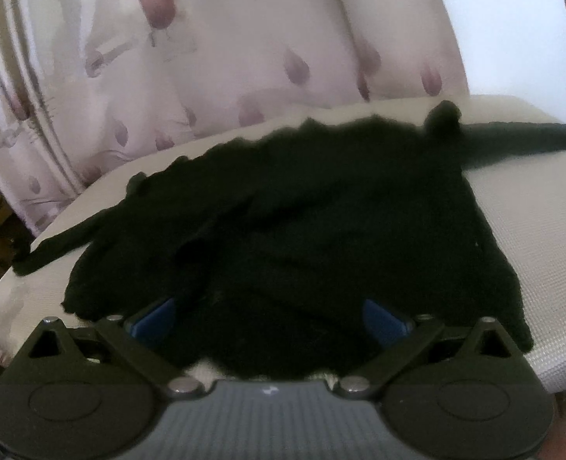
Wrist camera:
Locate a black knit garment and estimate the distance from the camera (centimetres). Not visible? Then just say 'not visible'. (292, 223), 28.3 centimeters
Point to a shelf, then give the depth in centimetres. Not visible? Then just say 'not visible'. not visible
